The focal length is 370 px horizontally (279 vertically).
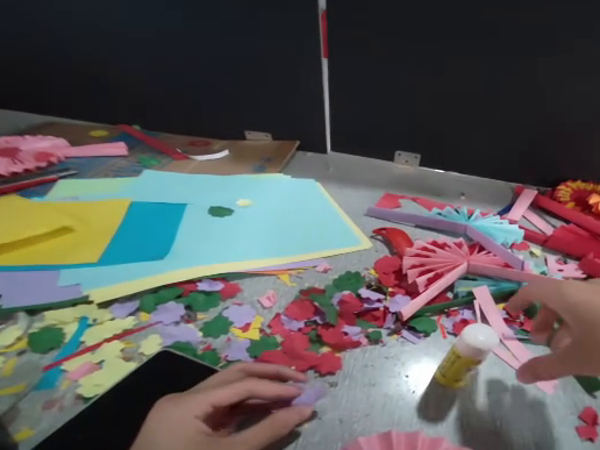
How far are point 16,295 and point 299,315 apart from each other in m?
0.28

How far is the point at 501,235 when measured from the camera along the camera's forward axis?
16.34 inches

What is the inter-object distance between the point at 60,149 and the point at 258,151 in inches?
11.12

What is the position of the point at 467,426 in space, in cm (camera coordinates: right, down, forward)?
(13.6, 22.4, 26.2)

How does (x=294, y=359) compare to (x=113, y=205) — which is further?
(x=113, y=205)

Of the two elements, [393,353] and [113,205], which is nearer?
[393,353]

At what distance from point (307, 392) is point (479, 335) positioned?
5.56 inches

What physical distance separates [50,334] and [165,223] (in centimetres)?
19.2

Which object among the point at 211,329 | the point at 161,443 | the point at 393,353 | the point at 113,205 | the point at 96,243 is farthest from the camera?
the point at 113,205

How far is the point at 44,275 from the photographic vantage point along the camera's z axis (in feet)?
1.57

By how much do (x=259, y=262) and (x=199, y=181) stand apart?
234 mm

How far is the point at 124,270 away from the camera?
0.47m

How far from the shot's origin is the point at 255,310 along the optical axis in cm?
40.3

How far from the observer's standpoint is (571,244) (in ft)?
1.39

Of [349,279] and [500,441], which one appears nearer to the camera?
[500,441]

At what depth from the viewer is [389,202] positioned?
567 mm

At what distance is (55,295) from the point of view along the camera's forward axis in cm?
44.9

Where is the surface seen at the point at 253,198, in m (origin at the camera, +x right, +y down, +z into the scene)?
(-0.055, -0.048, 0.570)

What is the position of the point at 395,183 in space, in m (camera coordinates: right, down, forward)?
(0.168, -0.097, 0.627)

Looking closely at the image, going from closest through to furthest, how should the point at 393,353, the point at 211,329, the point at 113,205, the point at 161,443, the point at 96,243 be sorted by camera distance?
the point at 161,443 → the point at 393,353 → the point at 211,329 → the point at 96,243 → the point at 113,205

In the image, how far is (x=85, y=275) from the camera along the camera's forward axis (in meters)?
0.47

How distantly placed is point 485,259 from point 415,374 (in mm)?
192

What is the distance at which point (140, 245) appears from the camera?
500 mm
